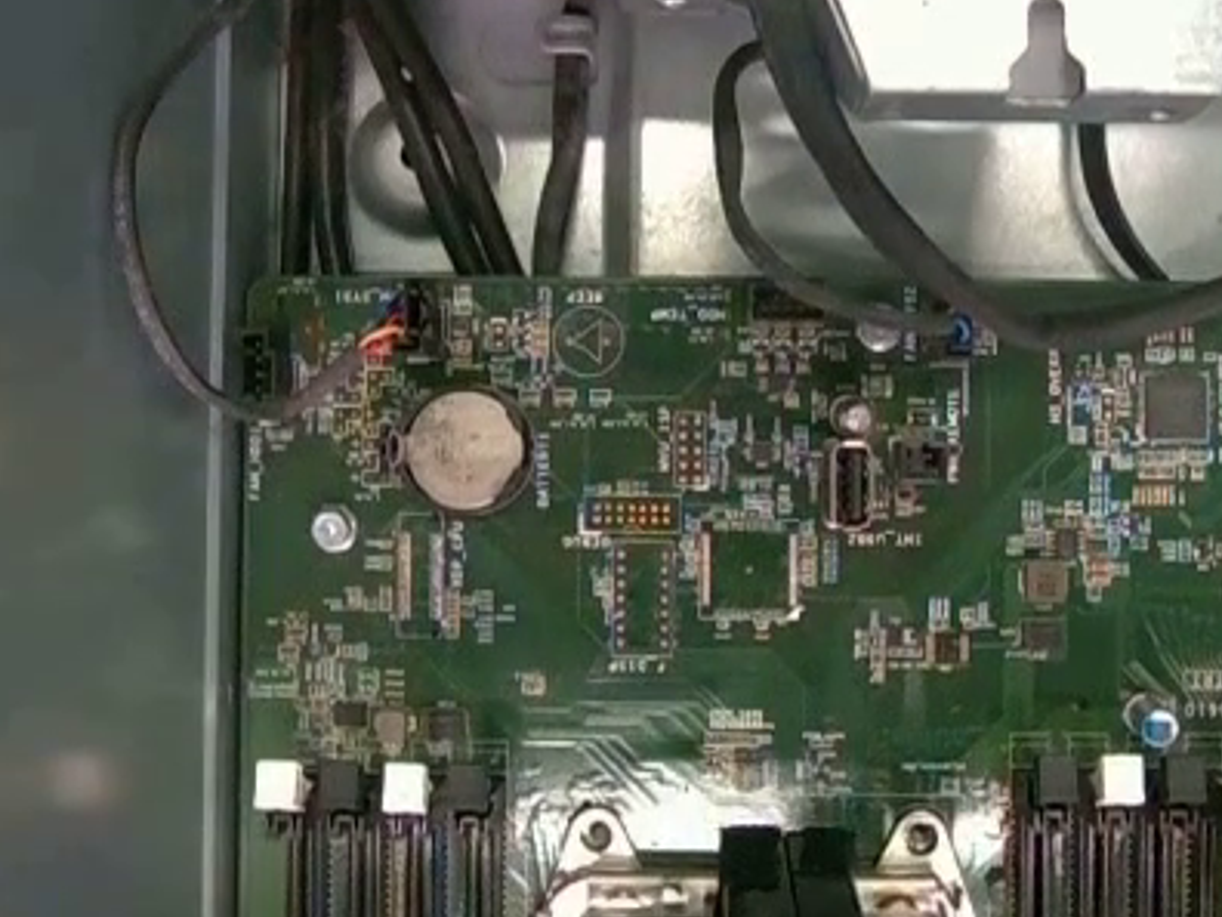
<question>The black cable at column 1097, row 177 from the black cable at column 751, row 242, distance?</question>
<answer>0.062 m</answer>
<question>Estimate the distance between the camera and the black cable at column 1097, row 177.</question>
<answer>0.217 m</answer>
